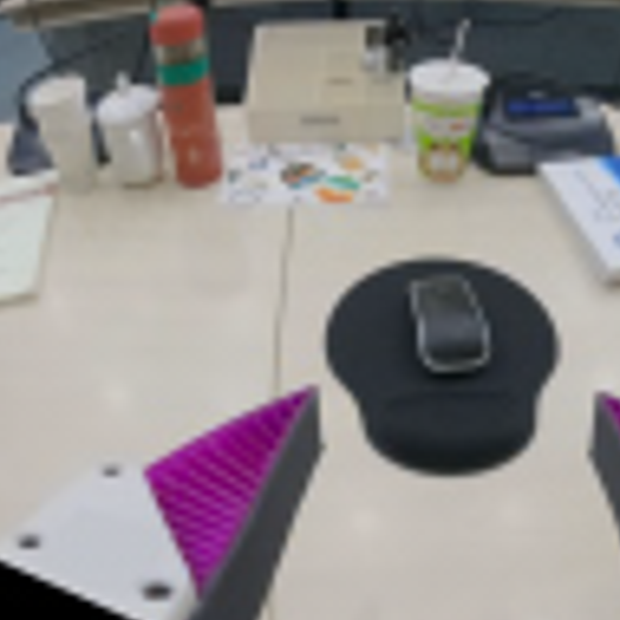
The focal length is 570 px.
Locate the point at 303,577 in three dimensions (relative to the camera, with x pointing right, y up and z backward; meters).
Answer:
(-0.016, -0.194, -0.381)

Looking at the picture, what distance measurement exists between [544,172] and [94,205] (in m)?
0.583

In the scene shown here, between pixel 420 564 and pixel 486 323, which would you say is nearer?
pixel 420 564

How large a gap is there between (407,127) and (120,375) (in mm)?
522

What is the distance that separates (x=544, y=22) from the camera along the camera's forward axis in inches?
80.11

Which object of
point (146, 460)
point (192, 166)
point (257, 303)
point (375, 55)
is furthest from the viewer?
point (375, 55)

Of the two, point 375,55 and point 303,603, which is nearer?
point 303,603

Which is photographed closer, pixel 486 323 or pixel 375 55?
pixel 486 323

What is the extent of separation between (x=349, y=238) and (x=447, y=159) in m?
0.153

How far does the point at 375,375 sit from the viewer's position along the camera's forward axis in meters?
0.492

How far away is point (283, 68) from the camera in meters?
0.769

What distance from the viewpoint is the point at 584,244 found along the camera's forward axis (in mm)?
562

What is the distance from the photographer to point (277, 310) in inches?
22.16

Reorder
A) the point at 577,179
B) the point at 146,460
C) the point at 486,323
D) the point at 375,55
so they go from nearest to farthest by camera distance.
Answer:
the point at 146,460 → the point at 486,323 → the point at 577,179 → the point at 375,55

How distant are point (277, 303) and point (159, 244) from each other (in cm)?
17.3

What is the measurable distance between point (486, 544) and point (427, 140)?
0.450 meters

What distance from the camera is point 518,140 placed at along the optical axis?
0.681 m

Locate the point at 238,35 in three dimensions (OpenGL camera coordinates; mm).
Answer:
(-318, 1017, -2009)

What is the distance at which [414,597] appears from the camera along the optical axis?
0.361m

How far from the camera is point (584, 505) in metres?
0.384

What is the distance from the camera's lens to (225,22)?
1963mm

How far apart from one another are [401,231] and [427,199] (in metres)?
0.071

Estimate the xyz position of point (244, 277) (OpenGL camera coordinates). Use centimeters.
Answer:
(-6.9, 3.2, -59.6)
